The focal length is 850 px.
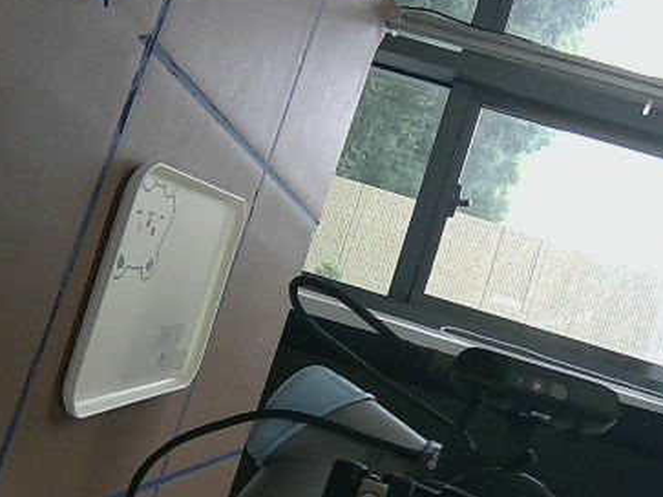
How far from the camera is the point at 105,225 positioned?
2.253 feet

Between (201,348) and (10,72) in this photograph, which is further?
(201,348)

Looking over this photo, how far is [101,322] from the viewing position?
0.727 metres

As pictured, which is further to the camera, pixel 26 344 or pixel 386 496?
pixel 26 344

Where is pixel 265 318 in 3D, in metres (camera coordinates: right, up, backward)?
(-0.097, -0.106, -1.291)

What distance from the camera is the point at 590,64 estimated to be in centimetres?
145.6

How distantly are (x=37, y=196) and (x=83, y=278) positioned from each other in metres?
0.114

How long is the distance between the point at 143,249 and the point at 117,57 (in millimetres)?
197

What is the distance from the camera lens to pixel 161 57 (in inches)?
27.35

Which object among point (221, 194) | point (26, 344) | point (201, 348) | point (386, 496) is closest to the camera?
point (386, 496)

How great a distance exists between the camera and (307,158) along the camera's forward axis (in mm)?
1247

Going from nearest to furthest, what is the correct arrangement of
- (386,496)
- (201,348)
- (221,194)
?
(386,496) → (221,194) → (201,348)

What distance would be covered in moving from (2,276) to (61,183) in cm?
7.6

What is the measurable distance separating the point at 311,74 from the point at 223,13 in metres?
0.354

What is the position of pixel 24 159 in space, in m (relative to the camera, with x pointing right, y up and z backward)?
(-0.190, 0.055, -0.556)

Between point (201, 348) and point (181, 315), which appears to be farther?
point (201, 348)

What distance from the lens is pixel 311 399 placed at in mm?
601

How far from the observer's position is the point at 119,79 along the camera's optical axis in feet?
2.103

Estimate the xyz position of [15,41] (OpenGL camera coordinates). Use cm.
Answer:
(-17.9, 11.8, -51.0)

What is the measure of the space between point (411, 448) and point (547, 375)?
0.152 metres

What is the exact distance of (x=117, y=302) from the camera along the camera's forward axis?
75.0 centimetres

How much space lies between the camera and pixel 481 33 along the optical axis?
4.826 feet

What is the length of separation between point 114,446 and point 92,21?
429 mm
